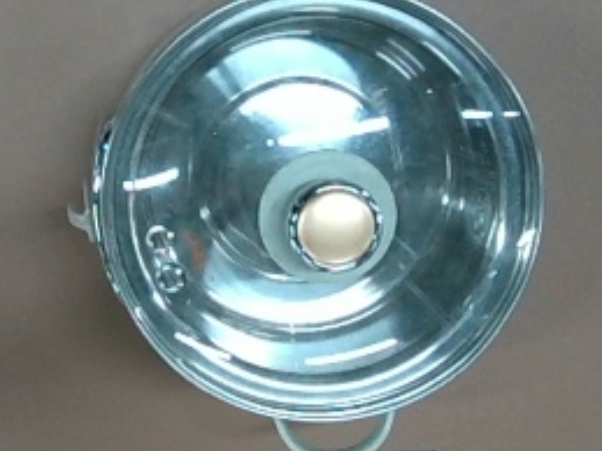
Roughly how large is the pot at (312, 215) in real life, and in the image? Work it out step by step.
Real size ≈ 24.5 cm
Edge pixels: (181, 374), (458, 27)
Size in pixels = sqrt((458 - 181)^2 + (374 - 27)^2) = 444 px
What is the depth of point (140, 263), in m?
0.508
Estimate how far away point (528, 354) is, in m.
0.626
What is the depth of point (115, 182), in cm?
51.3
